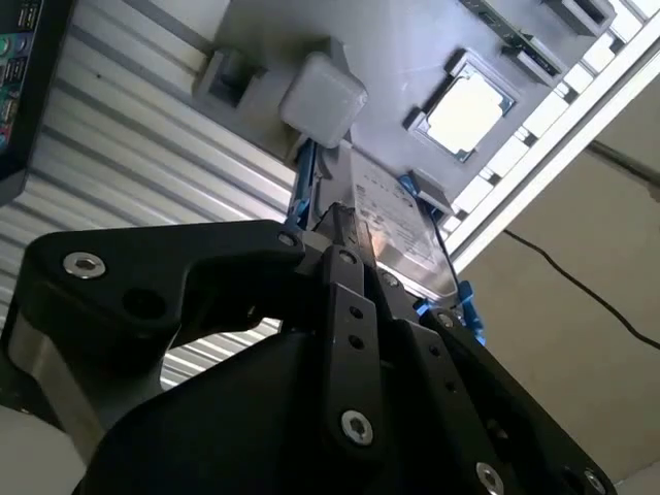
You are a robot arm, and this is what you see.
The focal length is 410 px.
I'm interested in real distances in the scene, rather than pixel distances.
What distance is there between pixel 614,248 and pixel 65,245?
174.4 centimeters

Based on this photo, what's the distance between the disk located at 391,222 and pixel 467,434?
I get 19.0 centimeters.

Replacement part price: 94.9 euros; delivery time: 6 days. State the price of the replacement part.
The replacement part costs 94.9 euros.

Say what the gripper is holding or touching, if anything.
The gripper isn't clearly holding anything, though its fingertips are over or near a silver, labelled metal box that looks like a hard drive.

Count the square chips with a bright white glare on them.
There is one square chip with a bright white glare.

Please tell me whether pixel 336,353 or the disk located at 391,222 is farther from the camera.
The disk located at 391,222.

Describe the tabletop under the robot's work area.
It is a silver-grey, metallic-looking surface with long parallel grooves.

